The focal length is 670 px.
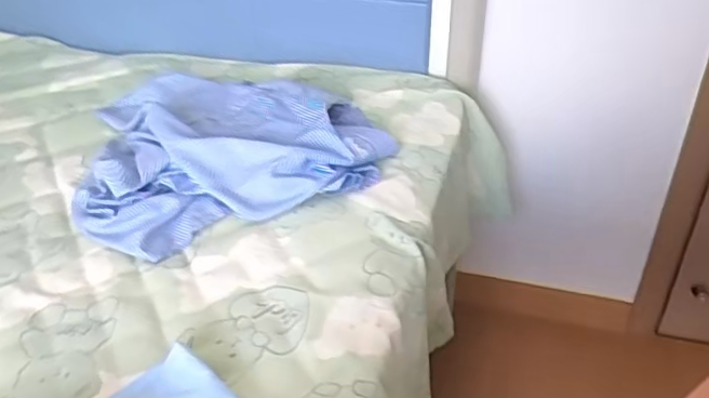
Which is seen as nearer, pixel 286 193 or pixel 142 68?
pixel 286 193

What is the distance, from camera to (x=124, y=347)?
26.02 inches

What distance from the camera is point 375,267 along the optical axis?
2.455 feet

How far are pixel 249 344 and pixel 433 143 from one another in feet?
1.479

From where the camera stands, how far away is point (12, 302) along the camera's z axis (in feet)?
2.394

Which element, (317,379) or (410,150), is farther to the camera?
(410,150)

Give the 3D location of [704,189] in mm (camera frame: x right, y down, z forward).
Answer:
(675, -18, 1290)

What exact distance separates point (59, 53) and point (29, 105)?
203 mm

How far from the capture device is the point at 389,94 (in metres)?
1.092

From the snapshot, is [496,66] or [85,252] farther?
[496,66]

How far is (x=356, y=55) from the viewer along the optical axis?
1.309 metres

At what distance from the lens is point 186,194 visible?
0.844 meters

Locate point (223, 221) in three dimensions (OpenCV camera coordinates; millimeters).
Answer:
(-162, 27, 824)

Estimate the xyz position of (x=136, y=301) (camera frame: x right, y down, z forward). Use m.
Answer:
(-0.231, 0.108, 0.708)

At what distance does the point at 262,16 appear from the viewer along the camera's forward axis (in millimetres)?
1256

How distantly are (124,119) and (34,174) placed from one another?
16.7 centimetres

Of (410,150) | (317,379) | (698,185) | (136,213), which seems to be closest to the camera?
(317,379)

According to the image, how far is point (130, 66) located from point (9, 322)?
0.626 metres

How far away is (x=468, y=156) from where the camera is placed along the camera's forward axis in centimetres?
113.4

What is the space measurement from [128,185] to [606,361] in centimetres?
115.2

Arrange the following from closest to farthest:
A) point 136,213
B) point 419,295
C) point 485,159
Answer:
point 419,295 < point 136,213 < point 485,159

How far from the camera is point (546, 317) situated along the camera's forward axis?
1489mm

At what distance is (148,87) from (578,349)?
42.39 inches
